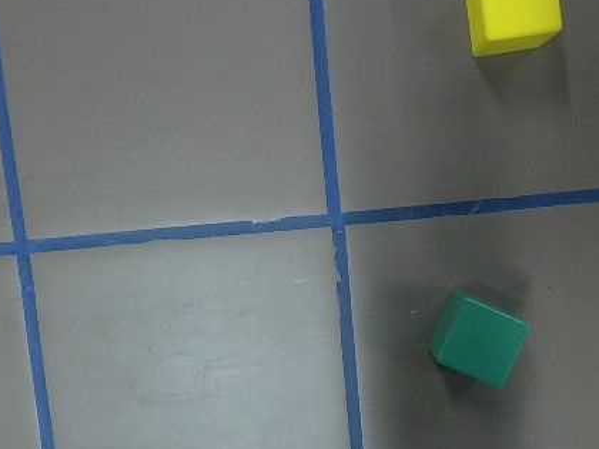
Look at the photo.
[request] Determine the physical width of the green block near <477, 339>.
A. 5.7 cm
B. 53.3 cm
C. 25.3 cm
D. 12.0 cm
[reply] A
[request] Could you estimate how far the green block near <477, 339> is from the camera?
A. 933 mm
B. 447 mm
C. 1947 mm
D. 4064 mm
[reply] B
